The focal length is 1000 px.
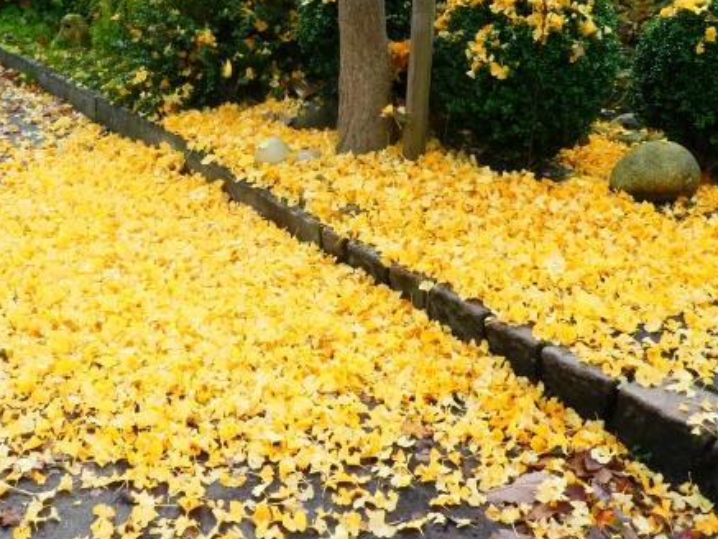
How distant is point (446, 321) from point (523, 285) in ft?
1.13

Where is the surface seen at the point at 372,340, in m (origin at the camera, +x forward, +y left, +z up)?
(3.96, -0.05, -0.28)

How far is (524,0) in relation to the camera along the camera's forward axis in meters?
5.13

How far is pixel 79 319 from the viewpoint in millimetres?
4082

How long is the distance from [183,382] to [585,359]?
1.44 m

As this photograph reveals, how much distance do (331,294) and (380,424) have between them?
98 cm

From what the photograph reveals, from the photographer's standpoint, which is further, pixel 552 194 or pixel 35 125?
pixel 35 125

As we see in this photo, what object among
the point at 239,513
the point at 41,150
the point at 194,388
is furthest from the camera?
the point at 41,150

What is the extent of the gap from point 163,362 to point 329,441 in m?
0.79

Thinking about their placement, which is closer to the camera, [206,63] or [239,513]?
[239,513]

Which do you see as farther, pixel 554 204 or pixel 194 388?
pixel 554 204

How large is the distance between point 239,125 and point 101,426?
3.19 metres

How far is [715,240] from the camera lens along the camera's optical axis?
4577mm

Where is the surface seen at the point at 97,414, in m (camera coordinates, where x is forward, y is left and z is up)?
(3.50, 0.92, -0.51)

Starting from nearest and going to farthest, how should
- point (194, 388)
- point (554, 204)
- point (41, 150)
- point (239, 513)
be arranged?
1. point (239, 513)
2. point (194, 388)
3. point (554, 204)
4. point (41, 150)

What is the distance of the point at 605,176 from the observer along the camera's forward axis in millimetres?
5374

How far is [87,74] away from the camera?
7.52 meters

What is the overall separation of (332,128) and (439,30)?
1.06 meters

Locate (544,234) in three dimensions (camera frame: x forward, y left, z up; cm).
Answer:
(456, -84, 16)

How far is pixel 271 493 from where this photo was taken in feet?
10.3

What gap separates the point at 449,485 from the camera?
10.5 feet

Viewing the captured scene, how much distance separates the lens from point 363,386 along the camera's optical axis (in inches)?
145

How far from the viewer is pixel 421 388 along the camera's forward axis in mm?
3650
